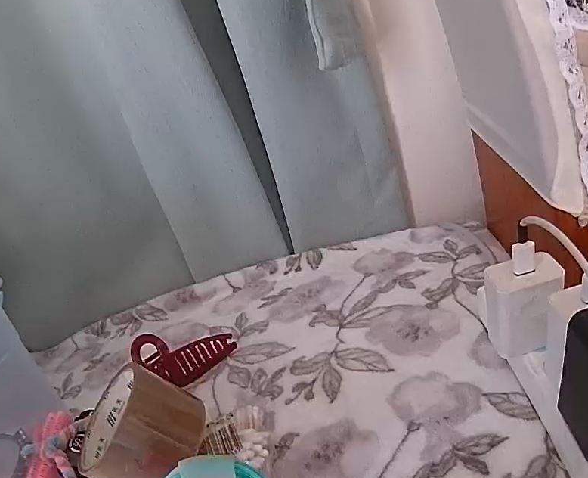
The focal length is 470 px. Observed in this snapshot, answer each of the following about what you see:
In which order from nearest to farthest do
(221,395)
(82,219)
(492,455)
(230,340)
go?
(492,455) < (221,395) < (230,340) < (82,219)

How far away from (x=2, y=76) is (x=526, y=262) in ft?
1.537

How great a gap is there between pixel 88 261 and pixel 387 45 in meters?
0.399

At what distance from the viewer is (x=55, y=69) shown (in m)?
0.392

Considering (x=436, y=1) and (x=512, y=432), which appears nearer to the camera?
(x=512, y=432)

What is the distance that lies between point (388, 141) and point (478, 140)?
9.8cm

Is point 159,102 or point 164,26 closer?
point 164,26

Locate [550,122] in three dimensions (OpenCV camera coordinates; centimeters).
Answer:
(16.1, -8.3, 25.9)

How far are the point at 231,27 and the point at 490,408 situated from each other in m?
0.360

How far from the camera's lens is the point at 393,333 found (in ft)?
1.164

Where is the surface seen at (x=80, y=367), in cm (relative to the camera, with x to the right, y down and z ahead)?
(-24.7, 13.9, 48.2)

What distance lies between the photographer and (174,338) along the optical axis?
459 mm

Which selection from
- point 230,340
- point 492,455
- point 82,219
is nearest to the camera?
point 492,455

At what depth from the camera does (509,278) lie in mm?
243

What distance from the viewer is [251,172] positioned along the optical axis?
45.3cm

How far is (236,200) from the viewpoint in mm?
466

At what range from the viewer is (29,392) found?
344 mm

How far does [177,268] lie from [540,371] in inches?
15.64

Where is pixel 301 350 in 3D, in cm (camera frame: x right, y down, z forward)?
(0.6, 9.1, 37.4)

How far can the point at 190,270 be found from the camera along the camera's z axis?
51.1 cm

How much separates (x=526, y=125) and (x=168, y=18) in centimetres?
29.6

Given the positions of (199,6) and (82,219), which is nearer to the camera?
(199,6)

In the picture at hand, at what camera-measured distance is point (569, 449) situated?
196 mm
